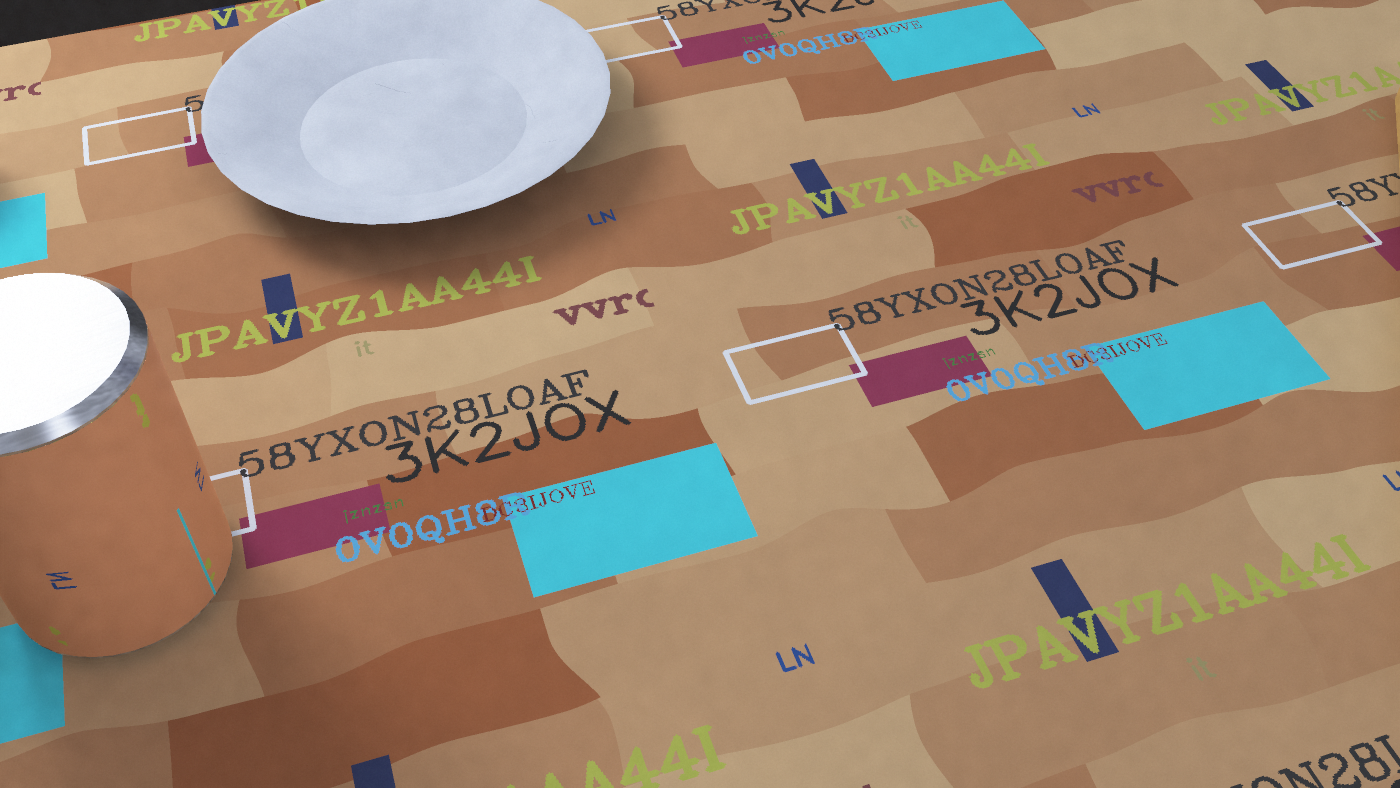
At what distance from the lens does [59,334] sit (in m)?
0.424

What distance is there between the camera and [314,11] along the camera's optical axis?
700mm

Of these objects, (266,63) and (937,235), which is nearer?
(937,235)

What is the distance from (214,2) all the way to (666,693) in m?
0.683

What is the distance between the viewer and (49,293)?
1.431 ft

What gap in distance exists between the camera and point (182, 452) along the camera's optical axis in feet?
1.487

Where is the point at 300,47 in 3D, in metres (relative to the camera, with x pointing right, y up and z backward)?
(-0.190, 0.165, -0.690)

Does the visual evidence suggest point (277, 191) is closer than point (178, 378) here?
No

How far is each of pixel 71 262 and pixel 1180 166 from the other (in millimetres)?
482

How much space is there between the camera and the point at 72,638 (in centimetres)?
46.5

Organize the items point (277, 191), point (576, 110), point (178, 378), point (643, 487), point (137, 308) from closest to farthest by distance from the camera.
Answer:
point (137, 308) < point (643, 487) < point (178, 378) < point (277, 191) < point (576, 110)

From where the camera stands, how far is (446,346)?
0.574 metres

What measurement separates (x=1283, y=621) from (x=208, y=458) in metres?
0.383

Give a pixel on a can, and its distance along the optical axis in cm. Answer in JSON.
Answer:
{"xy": [98, 475], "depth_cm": 41.9}

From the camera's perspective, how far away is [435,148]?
65.4 cm

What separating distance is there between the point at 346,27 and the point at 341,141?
0.252 feet

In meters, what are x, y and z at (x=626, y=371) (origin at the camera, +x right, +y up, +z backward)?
(-0.029, 0.009, -0.564)

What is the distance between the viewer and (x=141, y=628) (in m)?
0.468
